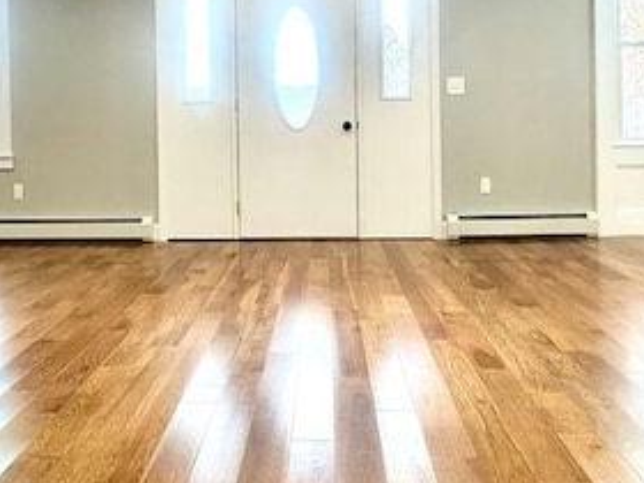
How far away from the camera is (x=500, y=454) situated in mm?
1758

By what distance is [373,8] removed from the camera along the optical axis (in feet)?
14.4

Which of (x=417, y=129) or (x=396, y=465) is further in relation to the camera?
(x=417, y=129)

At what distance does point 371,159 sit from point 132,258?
189cm

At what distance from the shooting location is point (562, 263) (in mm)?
3954

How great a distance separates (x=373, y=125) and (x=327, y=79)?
500 mm

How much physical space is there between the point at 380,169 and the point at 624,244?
69.9 inches

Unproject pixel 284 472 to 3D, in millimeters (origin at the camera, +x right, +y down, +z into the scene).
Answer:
(-103, 553, 1667)

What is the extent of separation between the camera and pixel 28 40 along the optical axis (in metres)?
4.43

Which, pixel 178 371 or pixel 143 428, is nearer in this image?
pixel 143 428

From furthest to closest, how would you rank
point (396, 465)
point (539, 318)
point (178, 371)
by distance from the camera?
point (539, 318) → point (178, 371) → point (396, 465)

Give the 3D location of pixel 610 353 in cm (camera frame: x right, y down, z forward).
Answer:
(108, 38, 247)

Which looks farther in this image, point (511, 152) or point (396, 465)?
point (511, 152)

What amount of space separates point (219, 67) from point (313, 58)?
0.74m

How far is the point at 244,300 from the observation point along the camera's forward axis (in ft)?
10.4

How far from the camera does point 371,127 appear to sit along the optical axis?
4.58 metres

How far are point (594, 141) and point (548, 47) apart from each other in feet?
2.58

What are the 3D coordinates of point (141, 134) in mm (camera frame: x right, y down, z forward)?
(-1429, -867, 4599)

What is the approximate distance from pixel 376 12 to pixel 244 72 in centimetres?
111

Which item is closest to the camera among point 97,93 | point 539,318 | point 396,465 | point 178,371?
point 396,465

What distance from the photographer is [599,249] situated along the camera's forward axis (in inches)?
170

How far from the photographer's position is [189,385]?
2.16 meters

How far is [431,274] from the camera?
145 inches
